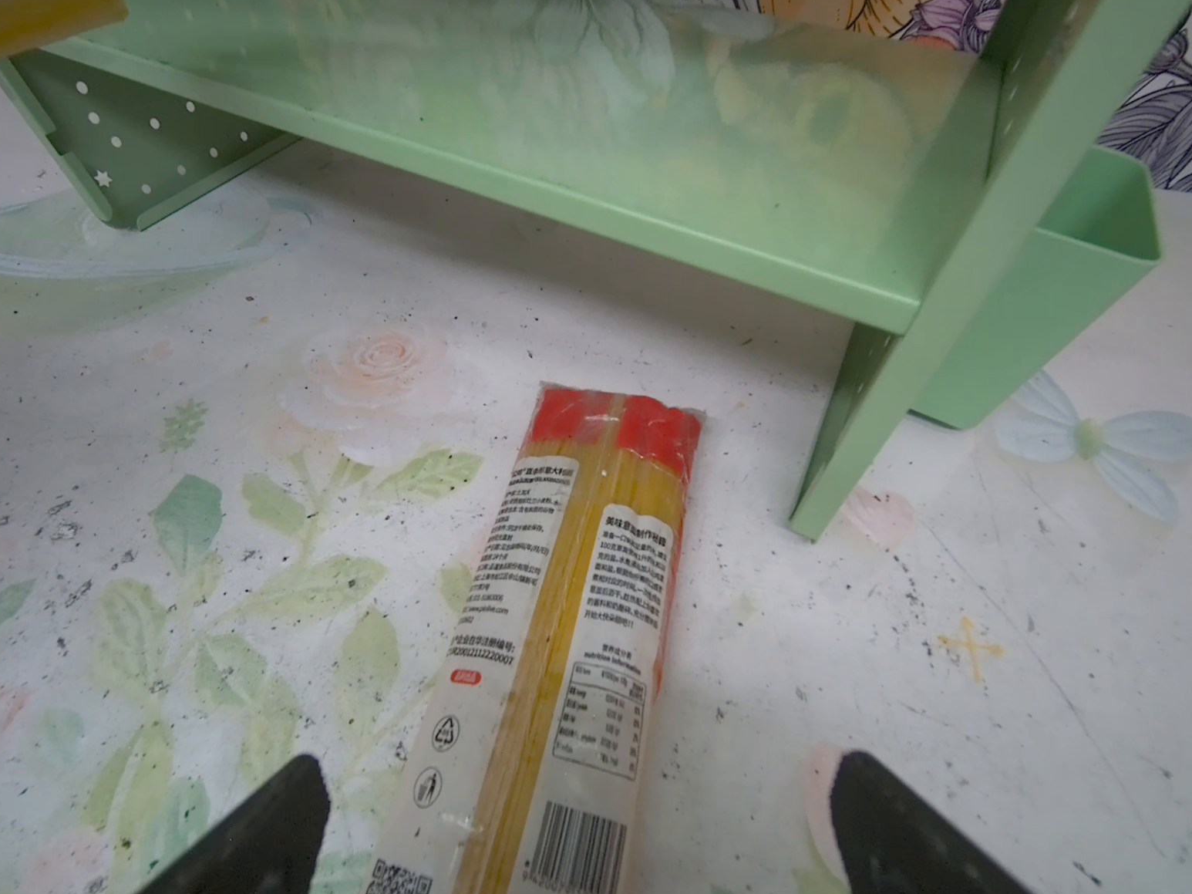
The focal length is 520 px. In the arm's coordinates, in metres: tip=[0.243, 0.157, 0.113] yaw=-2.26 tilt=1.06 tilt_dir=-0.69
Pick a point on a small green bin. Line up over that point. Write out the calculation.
Small green bin: at (1089, 251)
Spot straight below the gripper: (574, 816)
Gap right in the picture: about 0.195 m
Gap up in the picture: about 0.164 m
Picture right, in the arm's axes = (cos(yaw), sin(yaw)) = (cos(-2.26), sin(-2.26)) = (-0.636, -0.772)
Picture up, in the arm's axes = (-sin(yaw), cos(yaw)) = (0.772, -0.636)
Move = gap right * picture right + gap up * picture up = 0.195 * (-0.636, -0.772) + 0.164 * (0.772, -0.636) = (0.003, -0.255) m
New position = tip + move = (0.243, 0.157) + (0.003, -0.255) = (0.246, -0.098) m
Length of the move = sqrt(0.003^2 + (-0.255)^2) = 0.255 m
Lined up before the move (within 0.02 m)? 0.255 >= 0.02, so no
